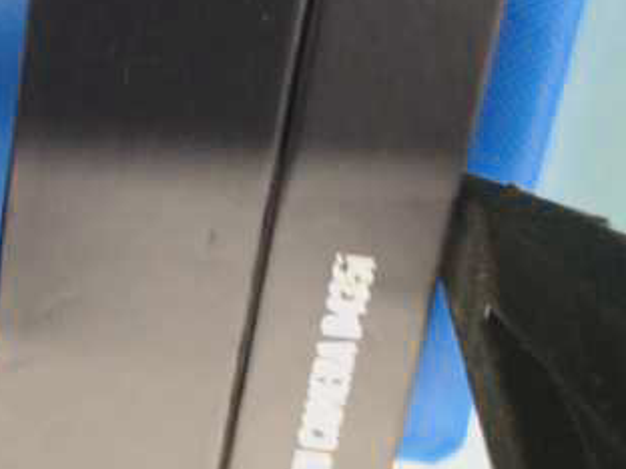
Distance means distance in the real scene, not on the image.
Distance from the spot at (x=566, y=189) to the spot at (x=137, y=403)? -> Around 14.4 cm.
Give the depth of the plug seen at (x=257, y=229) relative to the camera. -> Not in the image.
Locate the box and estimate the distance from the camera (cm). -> (x=251, y=169), 14.9 cm
